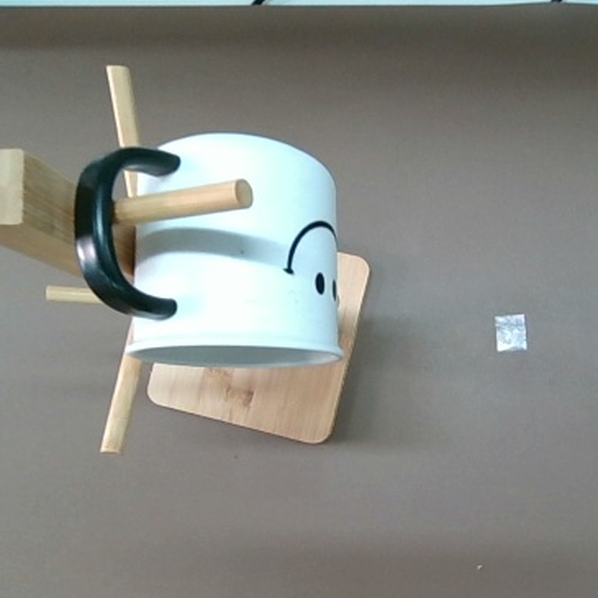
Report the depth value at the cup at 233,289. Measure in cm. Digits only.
24.6

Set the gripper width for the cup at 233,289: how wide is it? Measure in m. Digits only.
0.103

